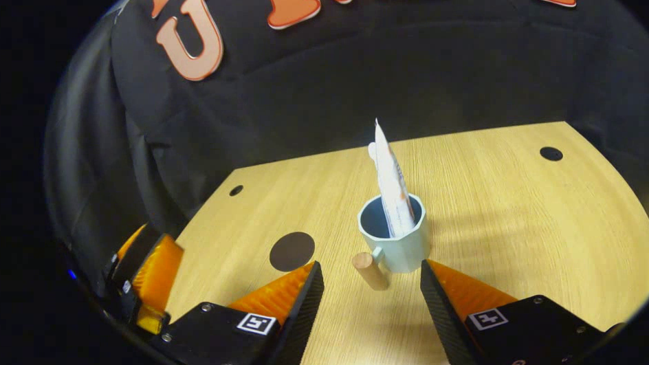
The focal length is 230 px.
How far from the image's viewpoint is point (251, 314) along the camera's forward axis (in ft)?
0.26

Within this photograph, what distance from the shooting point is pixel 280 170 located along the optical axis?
67.3 centimetres

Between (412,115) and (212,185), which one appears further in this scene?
(212,185)

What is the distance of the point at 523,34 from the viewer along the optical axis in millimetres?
196

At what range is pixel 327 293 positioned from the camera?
26.6 centimetres

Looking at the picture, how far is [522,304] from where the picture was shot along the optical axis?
0.05m

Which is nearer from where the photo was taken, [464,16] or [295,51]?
[464,16]

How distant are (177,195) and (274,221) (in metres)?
0.68

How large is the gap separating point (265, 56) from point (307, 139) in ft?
0.99

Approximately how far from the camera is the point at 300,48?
1.351 ft

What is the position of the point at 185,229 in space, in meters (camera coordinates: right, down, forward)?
(-0.454, 0.174, 0.596)

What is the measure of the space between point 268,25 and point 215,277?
0.61m

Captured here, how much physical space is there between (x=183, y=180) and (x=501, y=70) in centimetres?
113.3

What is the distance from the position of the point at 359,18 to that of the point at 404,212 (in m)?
0.41

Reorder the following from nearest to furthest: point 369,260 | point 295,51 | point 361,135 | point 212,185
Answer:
point 369,260, point 295,51, point 361,135, point 212,185

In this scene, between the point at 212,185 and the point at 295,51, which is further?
the point at 212,185

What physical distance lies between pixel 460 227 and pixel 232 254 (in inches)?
16.59

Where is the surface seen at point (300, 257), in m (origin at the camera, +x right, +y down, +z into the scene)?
(-0.043, 0.137, 0.340)

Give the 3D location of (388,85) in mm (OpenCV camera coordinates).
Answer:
(135, -244, 433)

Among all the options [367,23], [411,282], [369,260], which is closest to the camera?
[369,260]

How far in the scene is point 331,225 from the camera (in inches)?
14.84

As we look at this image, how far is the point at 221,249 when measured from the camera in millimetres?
444

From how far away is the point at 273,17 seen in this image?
35.1cm
